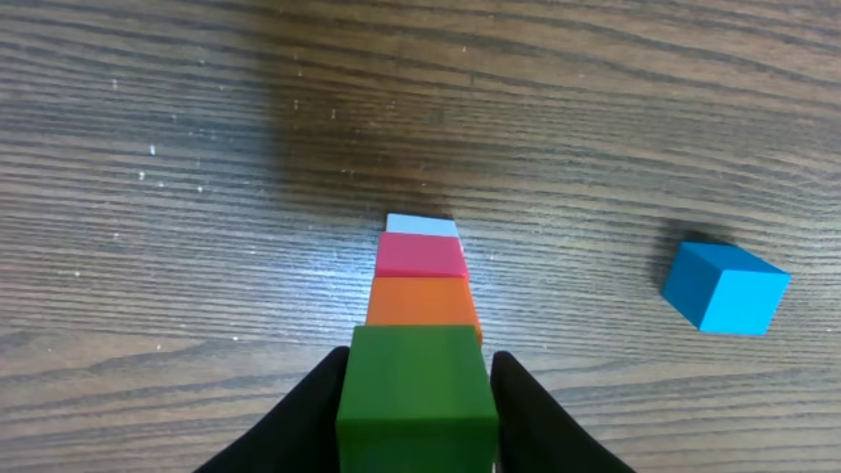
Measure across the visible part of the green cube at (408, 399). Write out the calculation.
True size ~ 2.7 cm
Edge pixels: (340, 399), (493, 399)
Size in the image = 493 - 340 = 153 px
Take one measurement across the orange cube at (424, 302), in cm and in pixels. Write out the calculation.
True size ~ 2.6 cm
Edge pixels: (370, 293), (474, 311)
Size in the image = sqrt((474 - 370)**2 + (311 - 293)**2) = 106 px
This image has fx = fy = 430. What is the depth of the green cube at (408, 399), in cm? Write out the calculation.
Distance = focal length * true size / size in the image = 430 * 2.7 / 153 = 7.6 cm
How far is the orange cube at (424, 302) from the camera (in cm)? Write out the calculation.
Distance = focal length * true size / size in the image = 430 * 2.6 / 106 = 10.5 cm
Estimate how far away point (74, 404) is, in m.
0.190
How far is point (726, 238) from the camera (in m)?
0.173
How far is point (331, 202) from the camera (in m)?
0.161
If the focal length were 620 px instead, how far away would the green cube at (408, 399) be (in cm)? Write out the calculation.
Distance = focal length * true size / size in the image = 620 * 2.7 / 153 = 10.9 cm
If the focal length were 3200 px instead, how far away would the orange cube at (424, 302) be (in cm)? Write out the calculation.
Distance = focal length * true size / size in the image = 3200 * 2.6 / 106 = 78.5 cm
